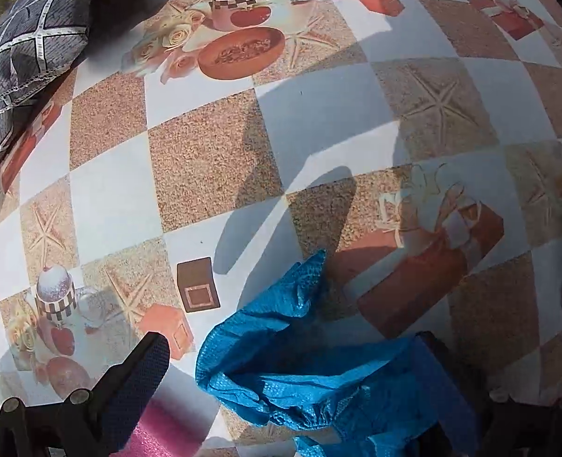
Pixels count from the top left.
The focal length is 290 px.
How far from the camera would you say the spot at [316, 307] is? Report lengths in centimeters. I'd say 13.1 cm.
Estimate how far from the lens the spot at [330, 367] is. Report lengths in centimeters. Maybe 11.2 cm.
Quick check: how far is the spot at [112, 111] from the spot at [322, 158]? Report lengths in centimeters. Roughly 13.8 cm in a straight line.
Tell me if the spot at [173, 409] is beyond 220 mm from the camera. no
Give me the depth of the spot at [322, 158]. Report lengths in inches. Its depth is about 5.4 in.
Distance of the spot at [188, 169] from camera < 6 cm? no
